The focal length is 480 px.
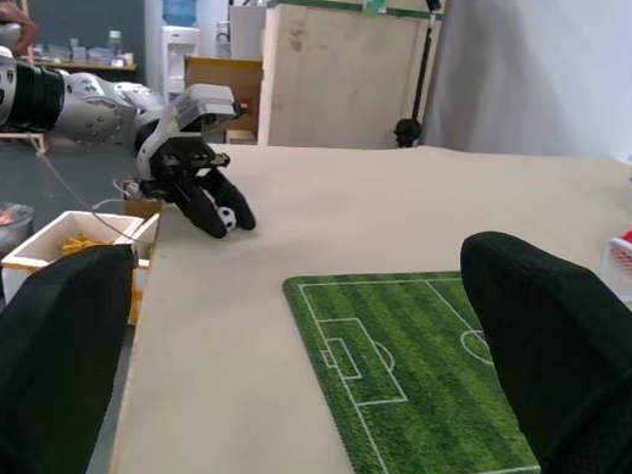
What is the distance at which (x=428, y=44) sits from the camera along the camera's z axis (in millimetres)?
1371

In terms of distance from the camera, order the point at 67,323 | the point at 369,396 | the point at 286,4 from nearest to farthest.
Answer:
1. the point at 67,323
2. the point at 369,396
3. the point at 286,4

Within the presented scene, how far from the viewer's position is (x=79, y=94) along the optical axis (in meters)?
0.434

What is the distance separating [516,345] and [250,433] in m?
0.181

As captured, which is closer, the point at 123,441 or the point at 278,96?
the point at 123,441

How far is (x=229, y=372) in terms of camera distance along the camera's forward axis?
27.3 cm

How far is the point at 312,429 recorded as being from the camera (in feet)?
0.792

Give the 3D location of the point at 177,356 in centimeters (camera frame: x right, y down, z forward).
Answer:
(-8.2, 7.1, 28.0)

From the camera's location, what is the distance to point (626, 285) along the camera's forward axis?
424mm

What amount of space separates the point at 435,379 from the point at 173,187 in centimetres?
29.0

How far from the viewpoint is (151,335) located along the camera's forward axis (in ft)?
0.968

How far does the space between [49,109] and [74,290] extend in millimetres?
415

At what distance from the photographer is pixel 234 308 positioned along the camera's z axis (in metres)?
0.334

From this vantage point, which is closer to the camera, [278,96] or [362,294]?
[362,294]

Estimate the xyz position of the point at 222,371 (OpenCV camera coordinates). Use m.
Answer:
(-0.054, 0.077, 0.273)

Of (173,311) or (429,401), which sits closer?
(429,401)

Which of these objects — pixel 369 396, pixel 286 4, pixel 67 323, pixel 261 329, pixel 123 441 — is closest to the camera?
pixel 67 323

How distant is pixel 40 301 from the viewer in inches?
2.66

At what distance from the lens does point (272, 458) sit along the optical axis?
0.729 feet

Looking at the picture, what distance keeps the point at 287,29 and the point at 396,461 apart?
121.1 centimetres

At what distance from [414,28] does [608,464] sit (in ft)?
4.734

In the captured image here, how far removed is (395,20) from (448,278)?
112.0 centimetres

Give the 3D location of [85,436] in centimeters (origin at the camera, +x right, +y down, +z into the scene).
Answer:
(-3.6, 3.1, 7.3)
